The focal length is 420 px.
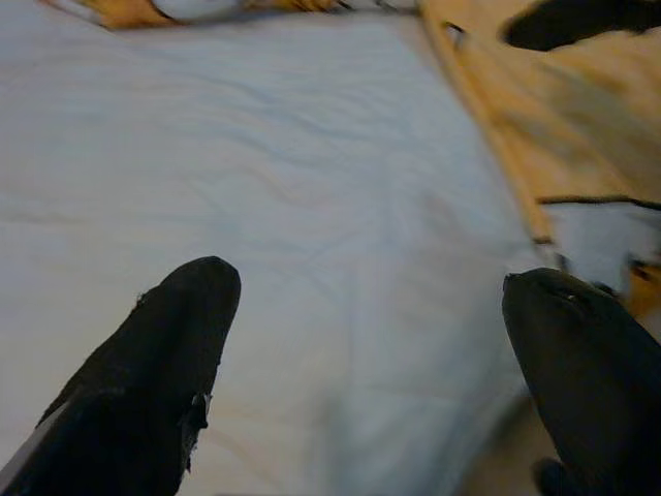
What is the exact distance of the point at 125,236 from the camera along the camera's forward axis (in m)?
0.36

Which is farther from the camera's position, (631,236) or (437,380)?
(631,236)

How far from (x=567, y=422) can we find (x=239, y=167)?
1.190 feet

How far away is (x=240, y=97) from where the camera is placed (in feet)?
1.50

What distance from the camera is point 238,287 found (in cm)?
10.6

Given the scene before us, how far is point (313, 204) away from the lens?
0.36 metres

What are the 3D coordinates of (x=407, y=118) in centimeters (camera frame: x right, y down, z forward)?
(6.7, -12.7, 40.3)

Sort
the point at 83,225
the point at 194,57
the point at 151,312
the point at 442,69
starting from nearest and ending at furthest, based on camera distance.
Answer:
the point at 151,312 → the point at 83,225 → the point at 442,69 → the point at 194,57

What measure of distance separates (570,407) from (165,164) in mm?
411

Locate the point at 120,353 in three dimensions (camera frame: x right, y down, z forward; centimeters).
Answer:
(-3.3, 1.6, 6.5)

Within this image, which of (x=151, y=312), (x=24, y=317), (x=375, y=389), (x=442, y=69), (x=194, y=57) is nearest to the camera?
(x=151, y=312)

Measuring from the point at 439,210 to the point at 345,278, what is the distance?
9.7 cm

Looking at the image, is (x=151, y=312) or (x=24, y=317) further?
(x=24, y=317)

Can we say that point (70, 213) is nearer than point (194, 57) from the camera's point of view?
Yes

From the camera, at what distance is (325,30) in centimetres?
51.4

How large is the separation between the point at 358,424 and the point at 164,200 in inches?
10.05

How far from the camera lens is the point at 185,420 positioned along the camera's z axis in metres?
0.07

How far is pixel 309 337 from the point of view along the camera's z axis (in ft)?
0.97

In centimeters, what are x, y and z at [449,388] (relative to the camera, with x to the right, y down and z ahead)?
(7.8, 9.5, 29.4)

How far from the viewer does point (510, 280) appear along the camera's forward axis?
10.0 cm

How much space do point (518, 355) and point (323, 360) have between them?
0.20 metres

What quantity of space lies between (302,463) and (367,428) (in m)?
0.05

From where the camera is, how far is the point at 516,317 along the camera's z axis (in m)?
0.10
